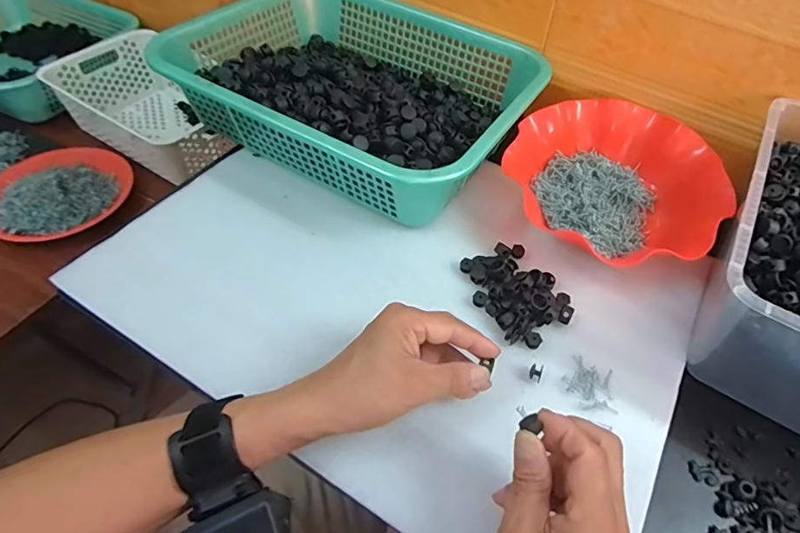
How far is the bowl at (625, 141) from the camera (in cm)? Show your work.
Edge pixels: (501, 170), (726, 170)
Real size ≈ 24.3 cm
Size in pixels = 726 - 501 = 225 px
Focal length ≈ 490 px
Depth = focal length × real size / size in pixels = 490 × 24.3 / 225 = 52.9 cm
